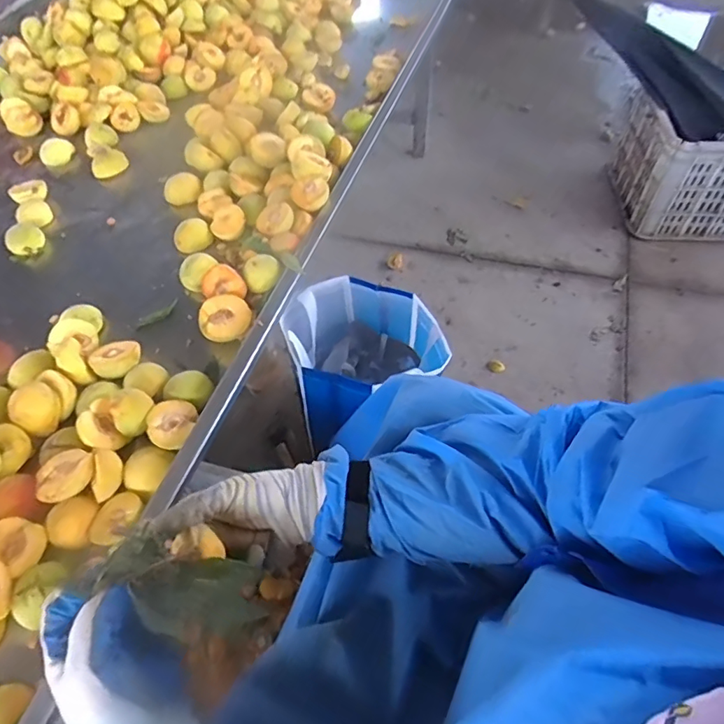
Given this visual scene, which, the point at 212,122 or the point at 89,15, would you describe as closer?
the point at 212,122

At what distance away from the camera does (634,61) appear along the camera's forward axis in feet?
4.344

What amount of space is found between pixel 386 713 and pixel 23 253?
2.668 feet

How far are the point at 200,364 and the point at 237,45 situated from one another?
0.836 metres

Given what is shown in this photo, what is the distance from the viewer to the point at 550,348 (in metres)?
1.153

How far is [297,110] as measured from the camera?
3.096 feet

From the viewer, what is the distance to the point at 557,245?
1.354 metres

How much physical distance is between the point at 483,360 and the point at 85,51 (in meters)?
1.073

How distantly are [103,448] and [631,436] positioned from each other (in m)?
0.521

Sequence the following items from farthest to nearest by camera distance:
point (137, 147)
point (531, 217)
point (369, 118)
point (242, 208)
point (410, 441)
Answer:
point (531, 217)
point (137, 147)
point (369, 118)
point (242, 208)
point (410, 441)

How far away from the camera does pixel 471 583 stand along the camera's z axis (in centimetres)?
42.9

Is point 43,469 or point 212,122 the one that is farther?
point 212,122

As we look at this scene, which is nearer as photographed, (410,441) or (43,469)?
(410,441)

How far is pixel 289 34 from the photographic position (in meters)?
1.166

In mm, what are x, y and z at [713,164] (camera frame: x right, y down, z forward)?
(819, -462, 1188)

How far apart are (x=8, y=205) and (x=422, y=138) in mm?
1174

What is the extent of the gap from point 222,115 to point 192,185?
0.615ft

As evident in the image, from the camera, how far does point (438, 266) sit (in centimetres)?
130.4

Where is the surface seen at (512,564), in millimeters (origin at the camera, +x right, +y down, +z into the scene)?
(119, 160, 408)

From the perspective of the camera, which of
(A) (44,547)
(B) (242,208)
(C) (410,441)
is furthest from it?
(B) (242,208)

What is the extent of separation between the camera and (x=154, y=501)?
0.550 m

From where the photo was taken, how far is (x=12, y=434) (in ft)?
1.899

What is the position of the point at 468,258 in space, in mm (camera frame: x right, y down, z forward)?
(280, -274, 1342)
